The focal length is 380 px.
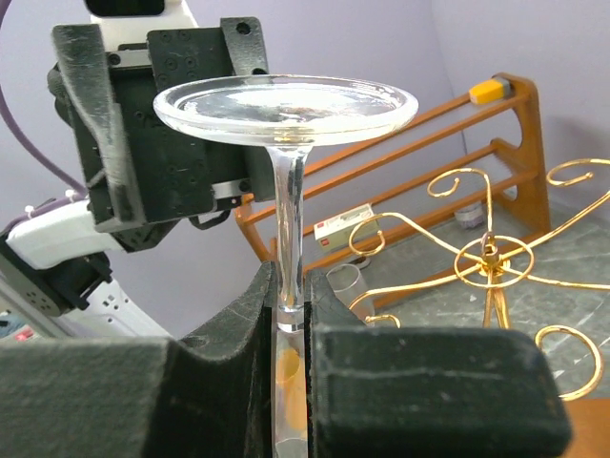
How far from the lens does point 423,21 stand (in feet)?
2.624

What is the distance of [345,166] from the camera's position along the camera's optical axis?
626mm

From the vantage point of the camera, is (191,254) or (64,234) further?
(191,254)

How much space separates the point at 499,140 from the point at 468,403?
783 millimetres

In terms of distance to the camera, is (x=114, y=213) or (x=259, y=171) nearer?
(x=114, y=213)

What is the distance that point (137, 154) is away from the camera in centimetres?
19.3

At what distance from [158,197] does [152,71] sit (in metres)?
0.066

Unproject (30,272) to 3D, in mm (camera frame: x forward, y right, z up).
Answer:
(429, -326, -53)

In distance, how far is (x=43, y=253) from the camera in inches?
16.30

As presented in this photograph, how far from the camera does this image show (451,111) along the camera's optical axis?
2.060 feet

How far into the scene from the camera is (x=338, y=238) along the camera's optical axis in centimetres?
66.1

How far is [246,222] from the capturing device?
1.920 feet

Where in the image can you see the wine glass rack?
(491, 259)

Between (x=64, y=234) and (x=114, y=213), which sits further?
(x=64, y=234)

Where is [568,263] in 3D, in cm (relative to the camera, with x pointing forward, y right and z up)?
(63.9, 44.1, -6.4)

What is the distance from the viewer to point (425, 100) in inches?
34.52

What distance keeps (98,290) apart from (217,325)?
1.558ft

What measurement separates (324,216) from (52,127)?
0.572m
